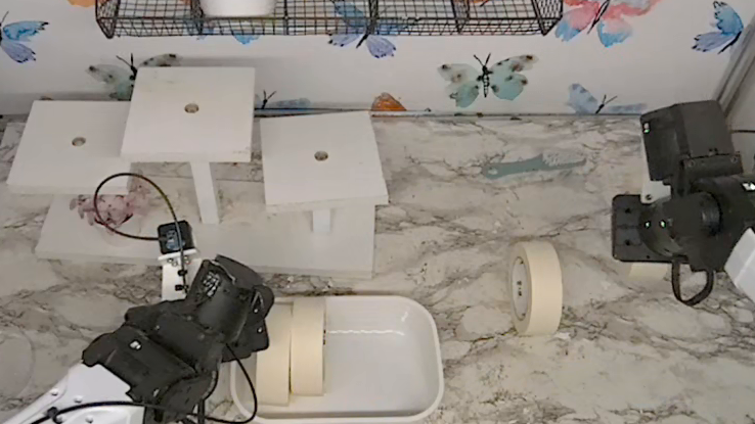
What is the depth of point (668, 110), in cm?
65.4
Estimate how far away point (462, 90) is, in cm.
123.7
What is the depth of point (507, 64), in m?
1.205
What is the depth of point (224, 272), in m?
0.652
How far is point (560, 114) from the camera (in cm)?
126.7
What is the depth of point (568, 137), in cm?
122.0
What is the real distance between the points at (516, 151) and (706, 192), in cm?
61.6
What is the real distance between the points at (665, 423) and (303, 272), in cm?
48.4
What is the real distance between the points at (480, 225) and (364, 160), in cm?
24.0
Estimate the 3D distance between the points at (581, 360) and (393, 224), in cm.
30.9
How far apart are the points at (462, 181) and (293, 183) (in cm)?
33.4
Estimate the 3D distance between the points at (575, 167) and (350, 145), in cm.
39.9
